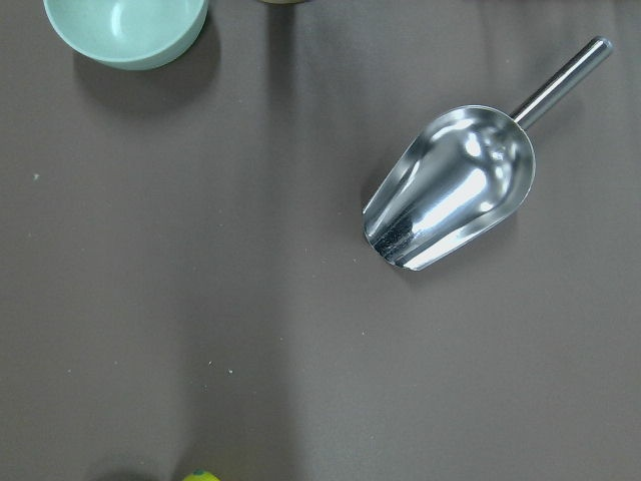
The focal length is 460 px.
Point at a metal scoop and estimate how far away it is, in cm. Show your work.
Pixel: (464, 175)
Edge pixels: (465, 106), (525, 196)
Size in pixels = √((525 − 465)² + (196 − 106)²) = 108 px
True size ≈ 8.7 cm
Distance = focal length × true size ÷ size in pixels = 460 × 8.7 ÷ 108 = 37.1 cm
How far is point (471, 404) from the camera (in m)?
0.389
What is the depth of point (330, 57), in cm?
41.7
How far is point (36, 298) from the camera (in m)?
0.407
